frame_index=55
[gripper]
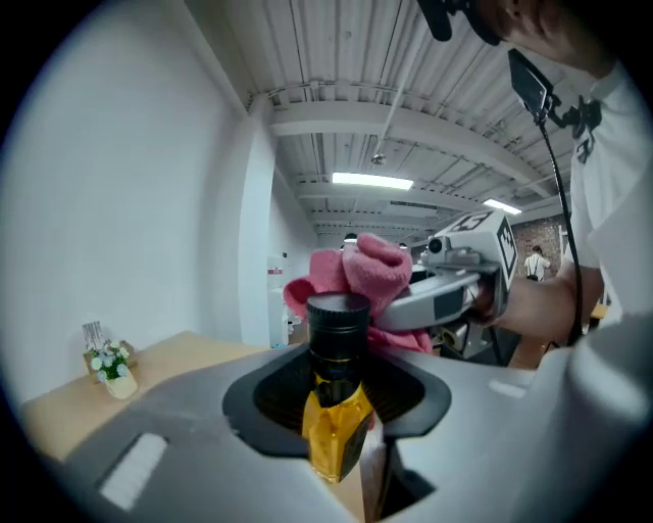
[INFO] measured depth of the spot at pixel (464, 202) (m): 2.97
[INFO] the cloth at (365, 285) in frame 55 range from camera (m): 0.10
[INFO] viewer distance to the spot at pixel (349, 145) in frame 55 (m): 1.95
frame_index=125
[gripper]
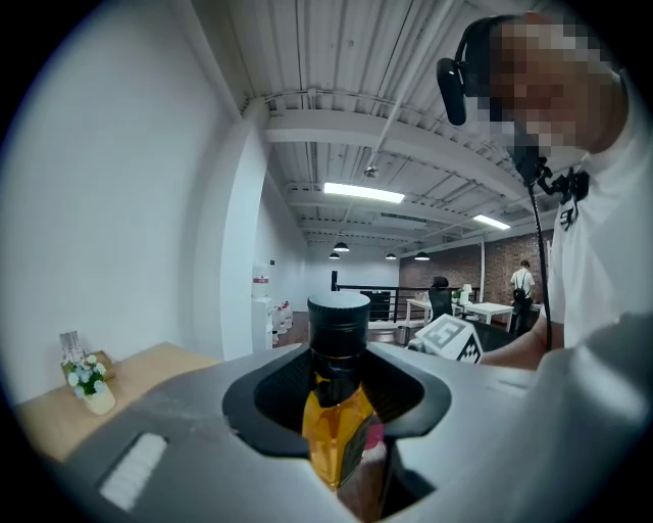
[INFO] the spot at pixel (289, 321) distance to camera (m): 2.89
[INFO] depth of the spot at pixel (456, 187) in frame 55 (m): 2.57
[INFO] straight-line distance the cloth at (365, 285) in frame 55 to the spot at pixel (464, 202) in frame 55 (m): 4.70
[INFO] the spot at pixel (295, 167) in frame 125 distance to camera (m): 2.28
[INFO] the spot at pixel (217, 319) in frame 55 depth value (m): 1.01
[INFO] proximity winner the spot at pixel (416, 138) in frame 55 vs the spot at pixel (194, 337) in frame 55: spot at pixel (194, 337) in frame 55
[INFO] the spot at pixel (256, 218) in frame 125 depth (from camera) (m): 1.43
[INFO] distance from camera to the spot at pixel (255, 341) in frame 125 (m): 1.61
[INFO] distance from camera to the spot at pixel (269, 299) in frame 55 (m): 1.74
